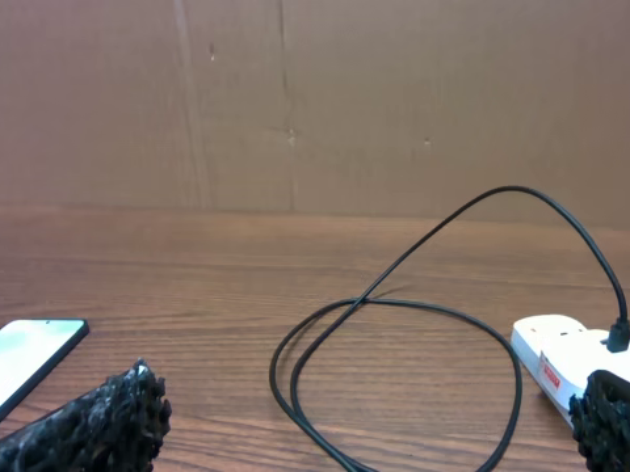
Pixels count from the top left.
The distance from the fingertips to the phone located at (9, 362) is 0.397 meters.
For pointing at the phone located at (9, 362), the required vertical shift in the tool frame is down.
